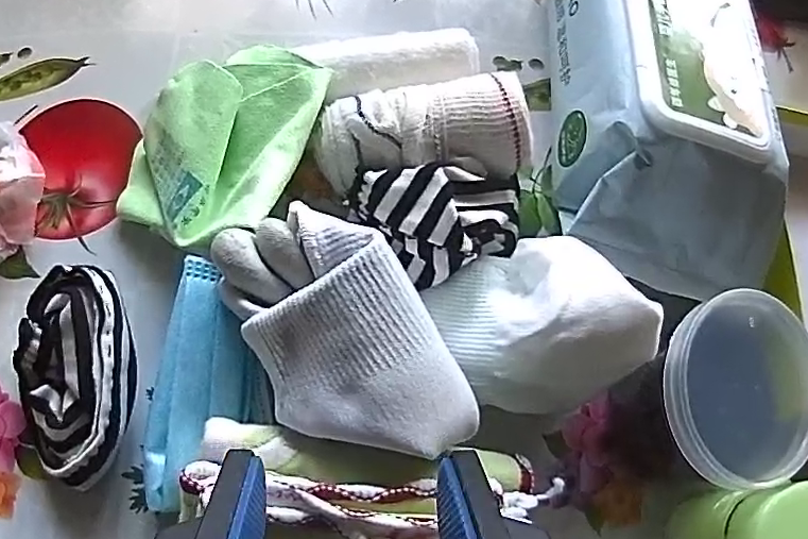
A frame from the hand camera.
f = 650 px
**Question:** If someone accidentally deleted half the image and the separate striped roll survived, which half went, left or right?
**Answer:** right

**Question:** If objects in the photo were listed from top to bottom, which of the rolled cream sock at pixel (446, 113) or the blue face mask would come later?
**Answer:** the blue face mask

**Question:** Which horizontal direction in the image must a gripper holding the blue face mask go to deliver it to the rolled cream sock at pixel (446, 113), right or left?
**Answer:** right

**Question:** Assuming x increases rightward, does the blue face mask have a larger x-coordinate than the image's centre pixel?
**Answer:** no

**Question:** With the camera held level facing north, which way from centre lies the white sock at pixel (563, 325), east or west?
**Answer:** east

